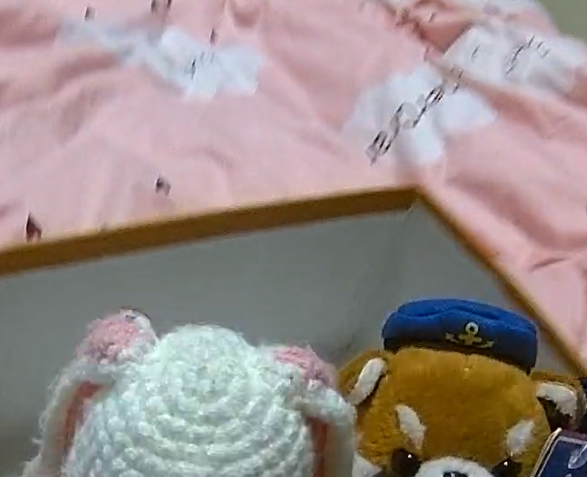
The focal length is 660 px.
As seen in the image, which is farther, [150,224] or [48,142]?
[48,142]

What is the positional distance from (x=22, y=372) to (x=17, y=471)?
2.08 inches

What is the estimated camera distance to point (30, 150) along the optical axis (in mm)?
453

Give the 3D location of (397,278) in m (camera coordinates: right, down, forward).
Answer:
(0.052, 0.019, 0.327)

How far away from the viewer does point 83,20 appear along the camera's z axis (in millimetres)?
632

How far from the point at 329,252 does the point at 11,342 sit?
0.147m

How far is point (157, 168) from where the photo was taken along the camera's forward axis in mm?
454

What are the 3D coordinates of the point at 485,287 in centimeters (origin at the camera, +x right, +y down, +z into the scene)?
(8.4, 1.9, 27.8)

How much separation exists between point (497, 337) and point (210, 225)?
122 mm

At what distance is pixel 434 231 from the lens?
0.992ft

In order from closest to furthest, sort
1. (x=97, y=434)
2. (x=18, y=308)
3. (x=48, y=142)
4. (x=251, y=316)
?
(x=97, y=434), (x=18, y=308), (x=251, y=316), (x=48, y=142)

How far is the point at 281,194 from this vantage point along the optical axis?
474mm

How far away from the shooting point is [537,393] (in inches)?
6.97

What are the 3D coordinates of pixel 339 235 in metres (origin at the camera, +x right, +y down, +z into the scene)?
(0.021, -0.001, 0.302)

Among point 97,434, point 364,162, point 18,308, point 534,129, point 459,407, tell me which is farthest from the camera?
point 534,129

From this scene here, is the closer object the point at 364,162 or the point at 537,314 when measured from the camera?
the point at 537,314

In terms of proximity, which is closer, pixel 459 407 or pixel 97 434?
pixel 97 434

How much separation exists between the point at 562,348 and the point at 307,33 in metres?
0.539

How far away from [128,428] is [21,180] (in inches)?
13.92

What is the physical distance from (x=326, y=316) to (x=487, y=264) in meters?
0.096

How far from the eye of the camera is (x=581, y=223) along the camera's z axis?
0.479m

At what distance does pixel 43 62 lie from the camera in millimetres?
529

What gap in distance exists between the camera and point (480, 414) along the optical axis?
17.0 cm
